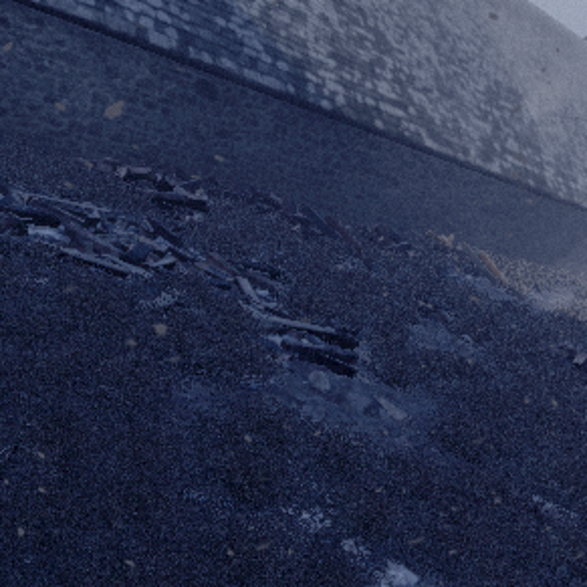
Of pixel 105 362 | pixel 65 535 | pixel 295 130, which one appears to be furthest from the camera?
pixel 295 130

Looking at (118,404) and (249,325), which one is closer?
(118,404)

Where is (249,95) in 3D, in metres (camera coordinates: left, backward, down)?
(1.14, -16.21, -4.49)

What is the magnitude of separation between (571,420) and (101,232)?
7455 mm

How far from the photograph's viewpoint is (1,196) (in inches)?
404

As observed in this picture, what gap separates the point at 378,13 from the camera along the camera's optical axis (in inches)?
835

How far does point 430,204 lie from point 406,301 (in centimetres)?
984

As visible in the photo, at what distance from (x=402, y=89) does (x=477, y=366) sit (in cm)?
1294

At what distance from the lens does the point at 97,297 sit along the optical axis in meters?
6.72

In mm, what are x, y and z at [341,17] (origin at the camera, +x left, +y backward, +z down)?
(-1187, -19595, -7359)

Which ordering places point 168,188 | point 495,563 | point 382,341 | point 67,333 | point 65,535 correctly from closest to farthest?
point 65,535
point 495,563
point 67,333
point 382,341
point 168,188

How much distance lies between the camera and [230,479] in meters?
4.88

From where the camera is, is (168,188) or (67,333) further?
(168,188)

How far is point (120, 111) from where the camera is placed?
570 inches

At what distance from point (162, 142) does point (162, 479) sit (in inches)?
463

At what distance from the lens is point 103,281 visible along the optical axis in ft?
23.2

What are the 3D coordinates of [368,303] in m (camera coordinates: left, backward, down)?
(-1.21, -11.20, 0.25)

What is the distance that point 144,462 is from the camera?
15.6 ft

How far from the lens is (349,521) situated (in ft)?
16.5

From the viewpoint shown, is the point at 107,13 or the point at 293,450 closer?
the point at 293,450

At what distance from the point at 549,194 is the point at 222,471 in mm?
22562

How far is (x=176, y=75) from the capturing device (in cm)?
1494

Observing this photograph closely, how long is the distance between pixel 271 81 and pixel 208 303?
377 inches
